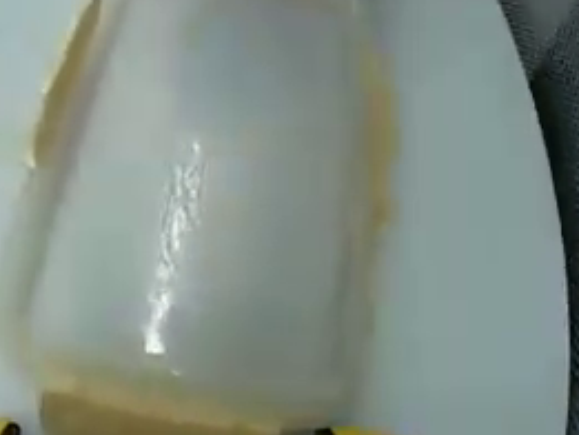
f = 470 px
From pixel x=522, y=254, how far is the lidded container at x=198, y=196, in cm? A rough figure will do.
13
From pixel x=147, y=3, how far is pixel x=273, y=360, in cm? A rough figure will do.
14
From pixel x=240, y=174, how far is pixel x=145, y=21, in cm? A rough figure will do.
8
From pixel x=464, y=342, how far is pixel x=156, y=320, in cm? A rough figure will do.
10
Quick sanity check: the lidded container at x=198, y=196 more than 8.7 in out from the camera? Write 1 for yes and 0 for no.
0
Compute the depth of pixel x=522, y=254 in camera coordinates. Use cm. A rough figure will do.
17
